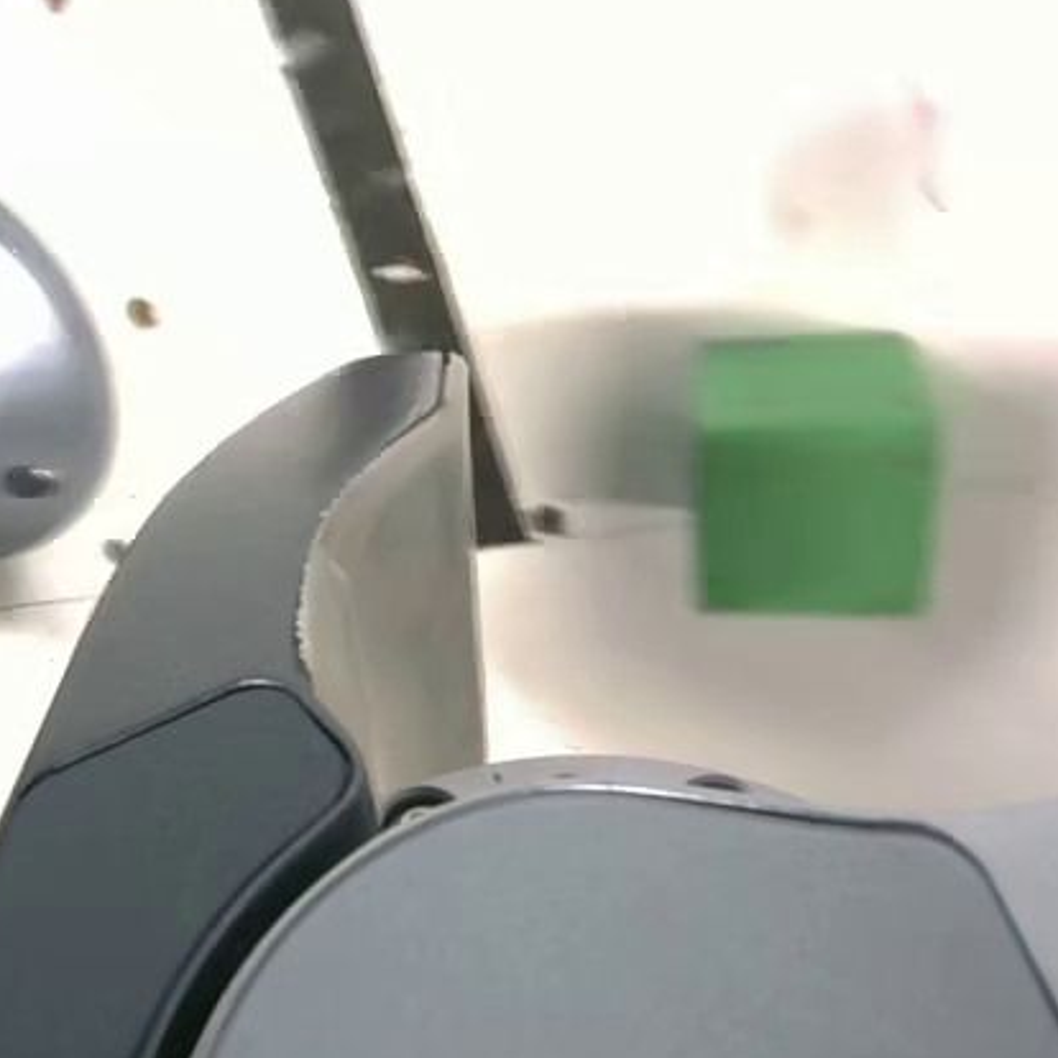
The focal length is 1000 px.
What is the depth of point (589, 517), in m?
0.23
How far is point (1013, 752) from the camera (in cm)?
23.2
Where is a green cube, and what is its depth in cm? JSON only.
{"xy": [816, 445], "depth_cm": 16.5}
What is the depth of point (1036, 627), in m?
0.22
